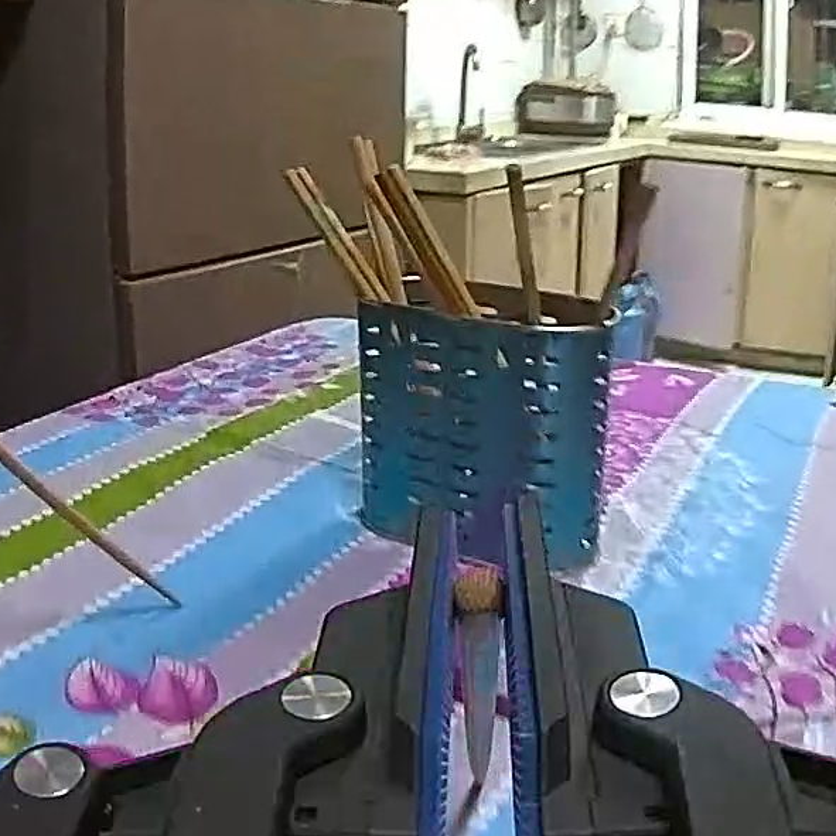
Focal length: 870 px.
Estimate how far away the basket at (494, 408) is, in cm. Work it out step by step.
True span ≈ 13.5 cm
Edge pixels: (361, 415), (604, 433)
Apparent span = √((604 − 361)² + (433 − 415)²) = 244 px
Depth = focal length × true span ÷ apparent span = 870 × 13.5 ÷ 244 = 48.1 cm
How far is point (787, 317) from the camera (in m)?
2.957
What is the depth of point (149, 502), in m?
0.512
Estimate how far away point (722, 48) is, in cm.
339.6
